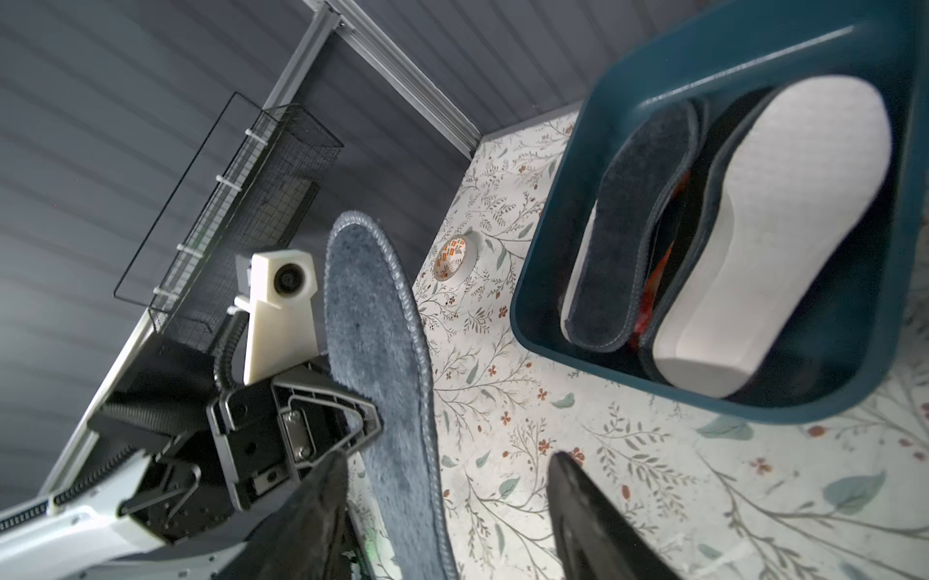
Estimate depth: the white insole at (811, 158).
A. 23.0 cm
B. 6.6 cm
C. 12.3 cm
A
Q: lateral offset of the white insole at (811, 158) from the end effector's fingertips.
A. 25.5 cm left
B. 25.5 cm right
B
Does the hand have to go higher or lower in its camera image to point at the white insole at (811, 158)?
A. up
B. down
A
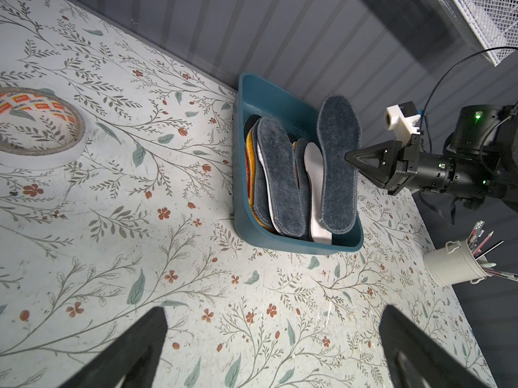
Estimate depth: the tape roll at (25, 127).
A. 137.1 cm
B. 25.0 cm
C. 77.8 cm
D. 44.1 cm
B
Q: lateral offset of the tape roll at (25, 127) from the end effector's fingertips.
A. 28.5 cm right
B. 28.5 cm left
B
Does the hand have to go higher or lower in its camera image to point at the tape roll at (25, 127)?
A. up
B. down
A
